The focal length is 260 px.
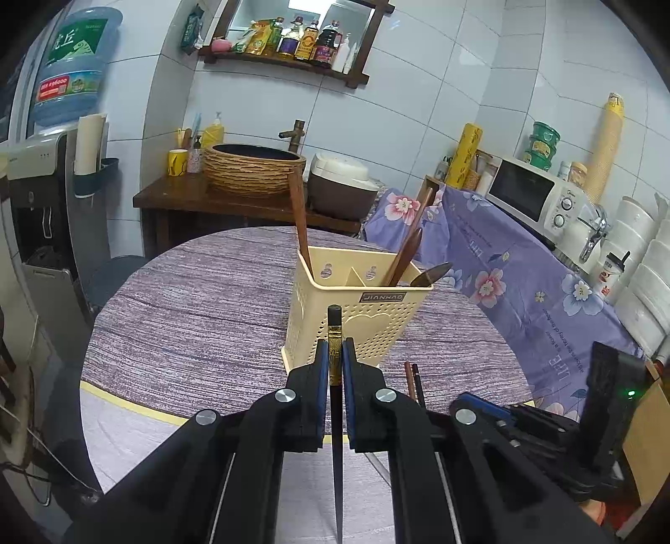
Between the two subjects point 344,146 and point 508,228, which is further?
point 344,146

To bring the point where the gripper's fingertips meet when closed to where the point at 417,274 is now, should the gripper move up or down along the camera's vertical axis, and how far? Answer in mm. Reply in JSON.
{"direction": "up", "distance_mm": 42}

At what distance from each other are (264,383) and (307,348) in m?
0.080

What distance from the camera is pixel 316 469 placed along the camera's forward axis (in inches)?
8.40

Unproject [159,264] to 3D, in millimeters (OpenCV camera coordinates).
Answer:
(-323, -30, 391)

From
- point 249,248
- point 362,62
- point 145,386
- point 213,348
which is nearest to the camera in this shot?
point 145,386

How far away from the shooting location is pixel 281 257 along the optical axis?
532 mm

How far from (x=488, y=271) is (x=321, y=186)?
0.674 meters

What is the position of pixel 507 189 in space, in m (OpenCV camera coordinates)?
(0.749, -0.398, 0.886)

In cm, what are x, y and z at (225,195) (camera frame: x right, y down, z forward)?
(-36.6, -28.4, 76.5)

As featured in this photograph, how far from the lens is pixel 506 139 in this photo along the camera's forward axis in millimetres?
944

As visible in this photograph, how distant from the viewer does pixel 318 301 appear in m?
0.225

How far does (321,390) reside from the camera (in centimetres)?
8.3

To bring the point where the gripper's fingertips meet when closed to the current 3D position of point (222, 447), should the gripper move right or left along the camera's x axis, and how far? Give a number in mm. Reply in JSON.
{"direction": "left", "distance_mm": 33}

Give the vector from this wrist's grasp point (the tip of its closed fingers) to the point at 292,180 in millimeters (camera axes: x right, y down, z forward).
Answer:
(-38, -125, 87)

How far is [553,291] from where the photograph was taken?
23.29 inches

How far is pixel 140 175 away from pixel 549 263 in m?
1.382

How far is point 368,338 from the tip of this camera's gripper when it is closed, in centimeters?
16.5

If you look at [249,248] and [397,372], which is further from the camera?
[249,248]

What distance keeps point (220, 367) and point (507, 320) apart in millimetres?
842

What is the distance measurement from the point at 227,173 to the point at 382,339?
700mm

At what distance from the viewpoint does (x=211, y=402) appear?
0.241 metres

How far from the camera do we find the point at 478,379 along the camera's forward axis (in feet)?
1.233

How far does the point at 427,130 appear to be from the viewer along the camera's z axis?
1141 millimetres

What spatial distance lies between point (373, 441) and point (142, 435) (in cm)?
26.5

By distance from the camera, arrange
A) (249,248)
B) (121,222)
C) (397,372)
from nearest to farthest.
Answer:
(397,372)
(249,248)
(121,222)

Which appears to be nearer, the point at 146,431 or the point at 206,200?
the point at 146,431
